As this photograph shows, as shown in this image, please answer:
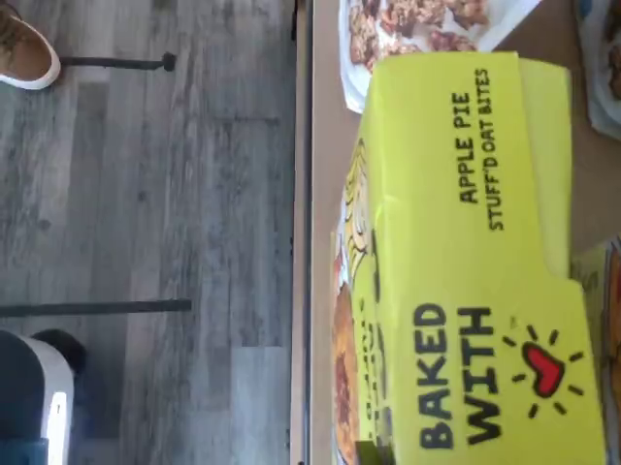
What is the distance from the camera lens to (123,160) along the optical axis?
3.486ft

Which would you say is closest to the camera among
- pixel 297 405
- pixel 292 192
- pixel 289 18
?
pixel 297 405

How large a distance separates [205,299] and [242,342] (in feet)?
0.319

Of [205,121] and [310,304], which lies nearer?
[310,304]

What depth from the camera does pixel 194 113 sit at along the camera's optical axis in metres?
1.097

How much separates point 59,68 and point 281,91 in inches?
16.30

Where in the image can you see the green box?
(466, 242)

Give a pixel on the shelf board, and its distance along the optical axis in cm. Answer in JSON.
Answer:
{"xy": [325, 194], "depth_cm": 29.5}

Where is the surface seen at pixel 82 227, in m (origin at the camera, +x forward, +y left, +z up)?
(1.024, 0.411, 0.028)

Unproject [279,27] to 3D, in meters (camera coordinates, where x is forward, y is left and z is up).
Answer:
(1.160, 0.077, 0.426)

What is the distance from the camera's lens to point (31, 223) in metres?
1.020

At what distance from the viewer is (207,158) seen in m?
1.075

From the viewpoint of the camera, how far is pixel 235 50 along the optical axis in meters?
1.139

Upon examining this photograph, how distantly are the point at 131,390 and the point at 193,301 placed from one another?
17.2cm

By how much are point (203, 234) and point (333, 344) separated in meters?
0.799

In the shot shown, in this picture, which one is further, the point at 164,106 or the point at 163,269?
the point at 164,106

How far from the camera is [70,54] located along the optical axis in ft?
3.657

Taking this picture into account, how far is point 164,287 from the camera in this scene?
3.295 ft

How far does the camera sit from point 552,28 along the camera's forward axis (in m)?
0.335
